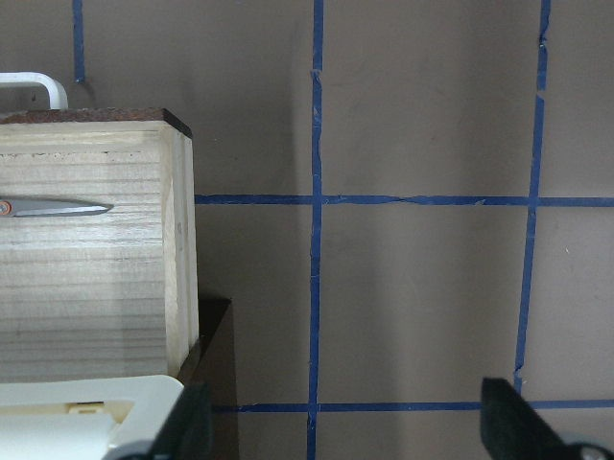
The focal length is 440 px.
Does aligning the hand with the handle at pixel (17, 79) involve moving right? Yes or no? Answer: No
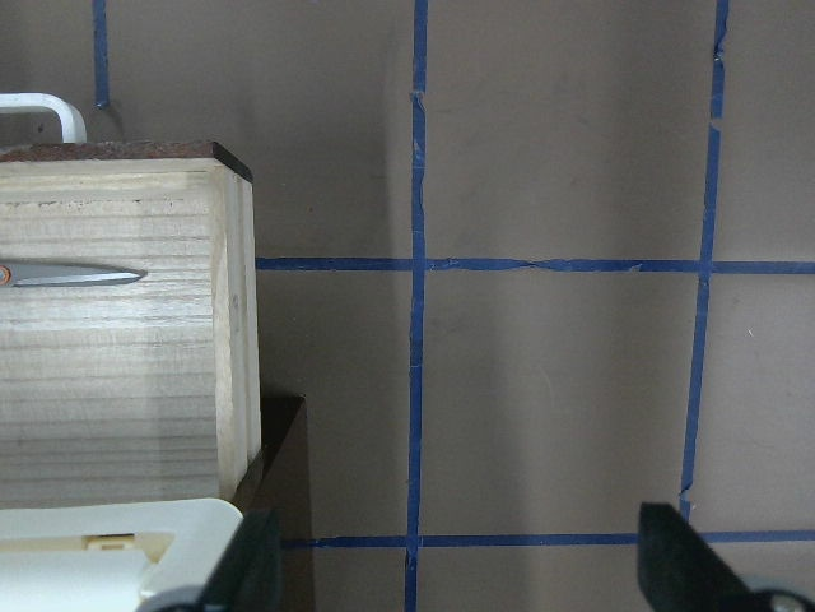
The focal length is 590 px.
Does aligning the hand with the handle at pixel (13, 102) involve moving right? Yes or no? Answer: No
